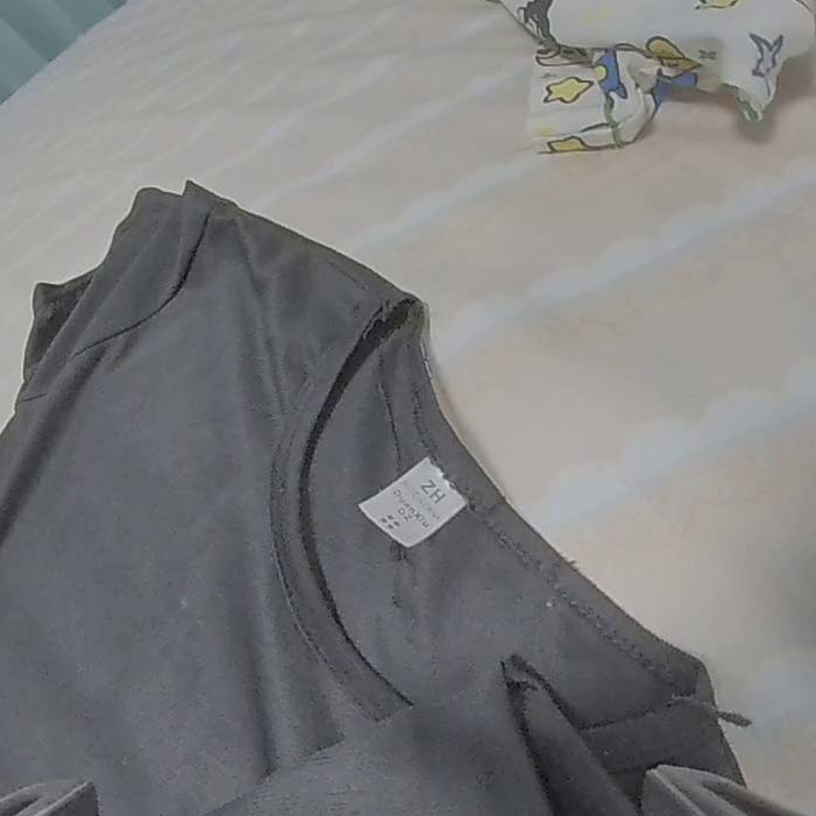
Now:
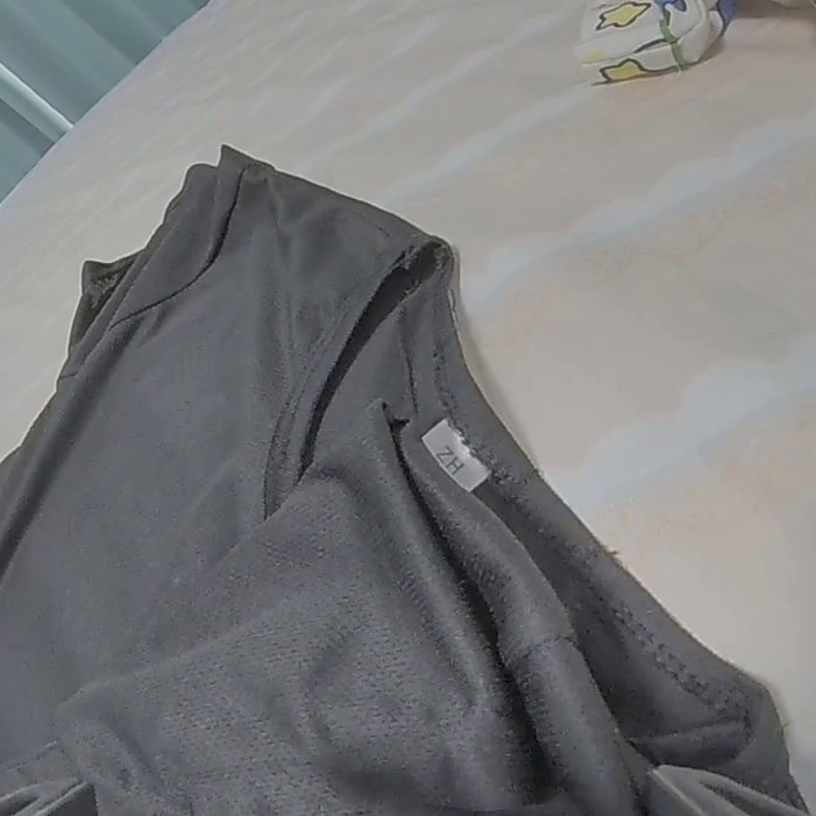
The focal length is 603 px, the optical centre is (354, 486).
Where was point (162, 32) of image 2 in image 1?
[77, 28]
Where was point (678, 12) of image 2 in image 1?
[620, 99]
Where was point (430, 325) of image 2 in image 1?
[405, 372]
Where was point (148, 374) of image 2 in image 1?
[120, 402]
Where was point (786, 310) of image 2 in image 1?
[703, 375]
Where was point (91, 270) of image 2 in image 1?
[42, 292]
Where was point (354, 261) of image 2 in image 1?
[331, 310]
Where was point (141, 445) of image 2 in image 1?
[123, 472]
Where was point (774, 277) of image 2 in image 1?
[694, 347]
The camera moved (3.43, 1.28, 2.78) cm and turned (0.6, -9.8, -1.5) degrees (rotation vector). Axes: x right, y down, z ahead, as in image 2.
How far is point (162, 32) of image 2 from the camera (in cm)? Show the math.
Match in image 1: (77, 28)
Lens distortion: too large to triangulate
Depth by eye ≈ 119.9 cm
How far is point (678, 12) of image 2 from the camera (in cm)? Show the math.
Match in image 1: (620, 99)
Lens distortion: too large to triangulate
Depth by eye ≈ 16.1 cm
